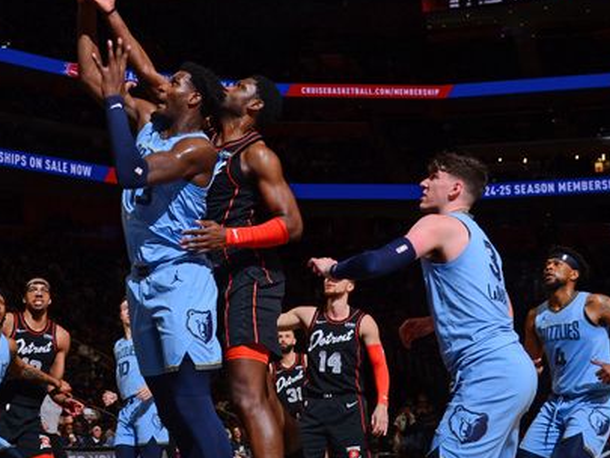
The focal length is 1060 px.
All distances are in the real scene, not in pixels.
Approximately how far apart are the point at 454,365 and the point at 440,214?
66cm

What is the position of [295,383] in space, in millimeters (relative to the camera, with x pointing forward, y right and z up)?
(9520, -84, -1381)

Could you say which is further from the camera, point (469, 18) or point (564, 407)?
point (469, 18)

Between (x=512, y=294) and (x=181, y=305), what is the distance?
29997 millimetres

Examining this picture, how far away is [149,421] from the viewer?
9450mm

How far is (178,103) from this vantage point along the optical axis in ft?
17.7

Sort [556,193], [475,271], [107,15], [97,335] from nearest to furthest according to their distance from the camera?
[475,271] → [107,15] → [97,335] → [556,193]

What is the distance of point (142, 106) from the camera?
6115 mm

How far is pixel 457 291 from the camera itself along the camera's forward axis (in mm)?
4687

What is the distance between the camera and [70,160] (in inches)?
1188

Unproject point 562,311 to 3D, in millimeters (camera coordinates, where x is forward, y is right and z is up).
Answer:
(6873, 1607, -517)

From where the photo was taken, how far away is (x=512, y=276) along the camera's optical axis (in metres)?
34.4

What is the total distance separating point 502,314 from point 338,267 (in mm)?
823

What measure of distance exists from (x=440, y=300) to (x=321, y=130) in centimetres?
3391

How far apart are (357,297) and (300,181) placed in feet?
13.8

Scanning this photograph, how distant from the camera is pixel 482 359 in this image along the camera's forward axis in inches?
182

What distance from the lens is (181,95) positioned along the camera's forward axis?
540cm

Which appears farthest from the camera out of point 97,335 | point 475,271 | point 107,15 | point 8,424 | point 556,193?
point 556,193

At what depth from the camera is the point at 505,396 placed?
4.55 metres

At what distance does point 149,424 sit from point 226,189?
14.7 feet

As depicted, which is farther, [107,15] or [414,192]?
[414,192]

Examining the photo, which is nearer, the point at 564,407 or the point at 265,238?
the point at 265,238

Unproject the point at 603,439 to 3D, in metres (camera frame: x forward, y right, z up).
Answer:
(6.47, 1.75, -1.24)
